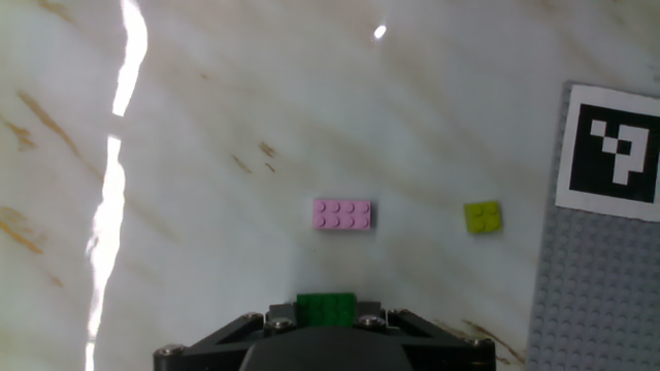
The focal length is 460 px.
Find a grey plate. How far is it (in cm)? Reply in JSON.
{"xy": [597, 299], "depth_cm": 26.6}
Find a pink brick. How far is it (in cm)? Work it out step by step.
Pixel: (342, 214)
Edge pixels: (313, 214), (371, 215)
Apparent span = √((371 - 313)² + (215 - 214)²) = 58 px
Physical span ≈ 3.2 cm
Distance = focal length × physical span / apparent span = 460 × 3.2 / 58 = 25.4 cm
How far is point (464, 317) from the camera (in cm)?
26.6
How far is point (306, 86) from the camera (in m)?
0.27
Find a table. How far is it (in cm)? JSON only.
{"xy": [237, 113], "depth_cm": 26.6}
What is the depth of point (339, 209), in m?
0.26
